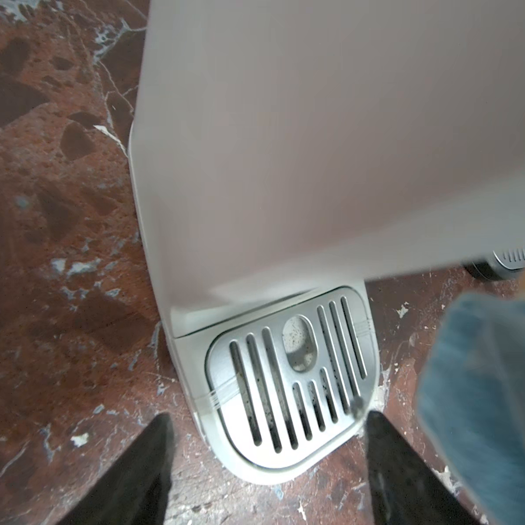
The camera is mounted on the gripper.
The gripper's remaining advance to be level with the slotted drip tray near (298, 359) is 6.3 centimetres.
Measured against the claw, the slotted drip tray lies right.
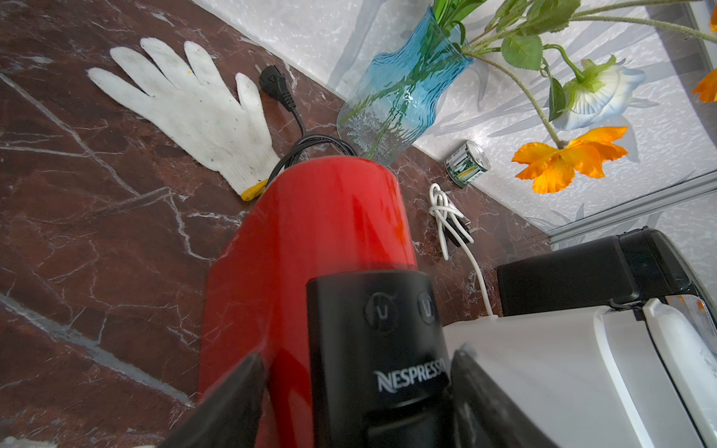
The gripper's remaining advance to be level with the white glove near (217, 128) is 24.9 centimetres.
Measured against the claw, the white glove lies left.
